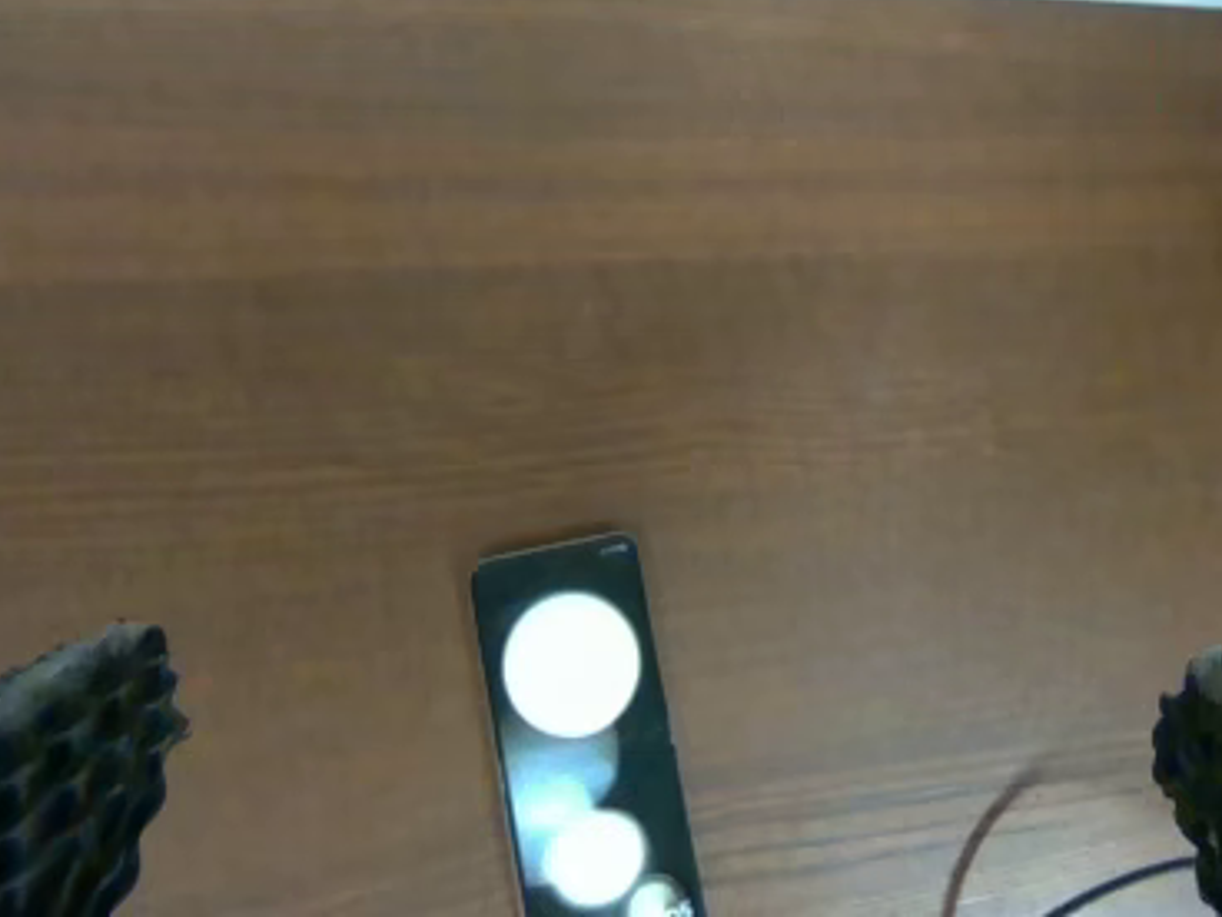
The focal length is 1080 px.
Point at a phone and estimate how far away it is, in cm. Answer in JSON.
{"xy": [592, 785], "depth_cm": 42.6}
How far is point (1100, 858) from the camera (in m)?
0.490
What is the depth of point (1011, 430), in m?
0.532
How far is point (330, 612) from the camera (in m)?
0.418
